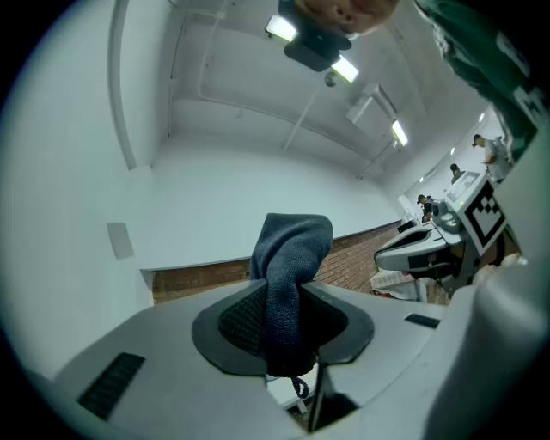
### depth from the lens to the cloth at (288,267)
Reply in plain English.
I'd estimate 0.10 metres.

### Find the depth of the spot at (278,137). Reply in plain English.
It's roughly 1.70 metres from the lens.

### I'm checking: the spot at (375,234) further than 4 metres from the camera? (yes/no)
no

